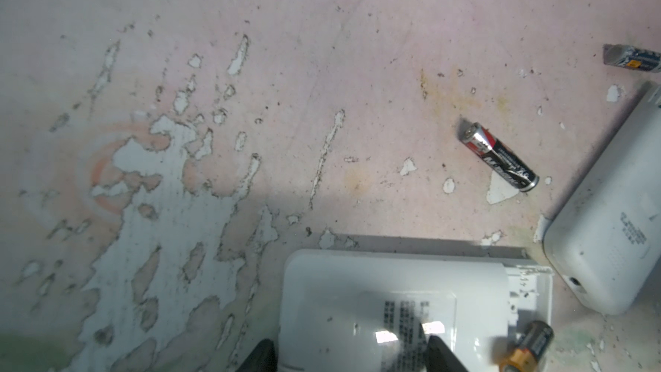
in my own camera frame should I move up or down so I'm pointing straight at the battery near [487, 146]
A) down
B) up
B) up

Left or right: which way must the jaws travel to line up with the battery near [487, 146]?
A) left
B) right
B) right

